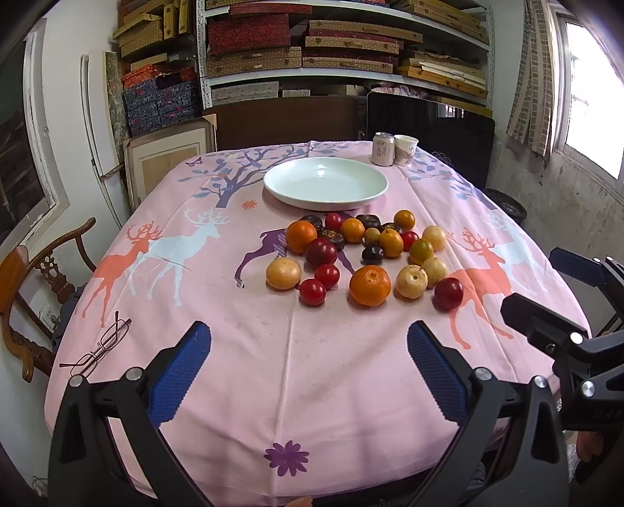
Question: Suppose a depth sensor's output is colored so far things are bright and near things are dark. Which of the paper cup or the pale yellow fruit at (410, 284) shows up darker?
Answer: the pale yellow fruit

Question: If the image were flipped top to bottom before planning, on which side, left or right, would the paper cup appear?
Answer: right

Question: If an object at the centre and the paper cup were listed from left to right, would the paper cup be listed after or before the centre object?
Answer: after

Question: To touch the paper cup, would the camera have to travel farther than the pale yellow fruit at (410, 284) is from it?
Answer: yes

